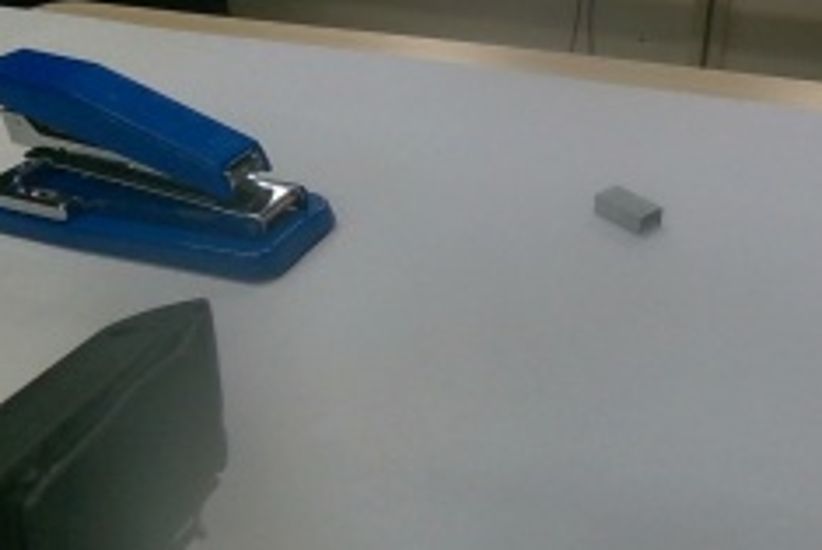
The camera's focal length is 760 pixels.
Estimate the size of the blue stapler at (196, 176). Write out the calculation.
Physical span ≈ 12.7 cm
Edges: (16, 141), (328, 203)
Span in the image = sqrt((328 - 16)^2 + (203 - 141)^2) = 318 px
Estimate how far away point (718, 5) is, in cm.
142.6
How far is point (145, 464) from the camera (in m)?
0.07
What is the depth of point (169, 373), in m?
0.08
